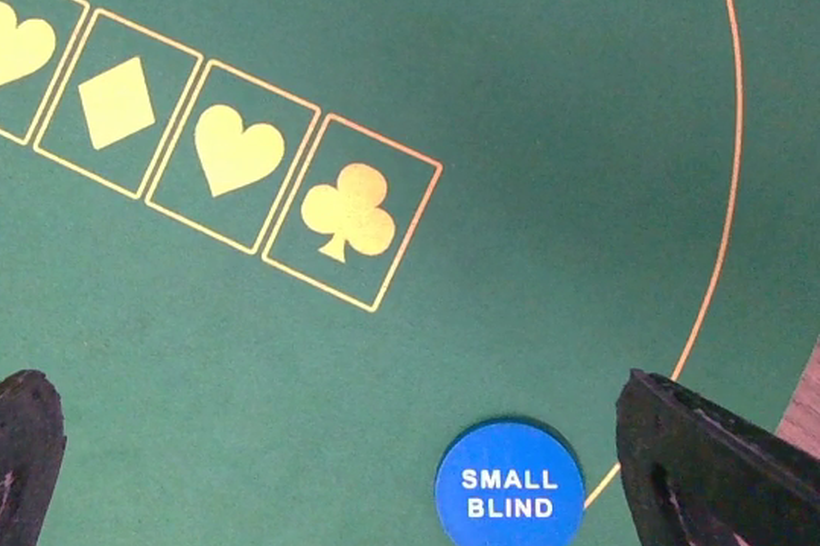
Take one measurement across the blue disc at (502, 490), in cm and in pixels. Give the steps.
Actual span ≈ 4.8 cm
Edges: (435, 490), (583, 490)
Span in pixels = 583 - 435 = 148 px
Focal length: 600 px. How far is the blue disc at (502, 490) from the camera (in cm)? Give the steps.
Depth = focal length * actual span / span in pixels = 600 * 4.8 / 148 = 19.5 cm
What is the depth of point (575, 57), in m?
0.199
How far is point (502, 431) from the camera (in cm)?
19.6
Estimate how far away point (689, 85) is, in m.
0.197
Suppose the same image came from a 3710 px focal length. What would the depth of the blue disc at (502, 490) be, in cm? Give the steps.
Depth = focal length * actual span / span in pixels = 3710 * 4.8 / 148 = 120.3 cm
